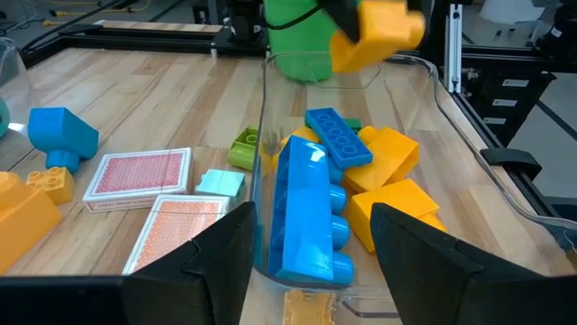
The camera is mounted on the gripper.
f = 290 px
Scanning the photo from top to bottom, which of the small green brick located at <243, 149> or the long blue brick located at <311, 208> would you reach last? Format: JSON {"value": "the long blue brick"}
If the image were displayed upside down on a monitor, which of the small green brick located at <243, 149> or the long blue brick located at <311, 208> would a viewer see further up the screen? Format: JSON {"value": "the long blue brick"}
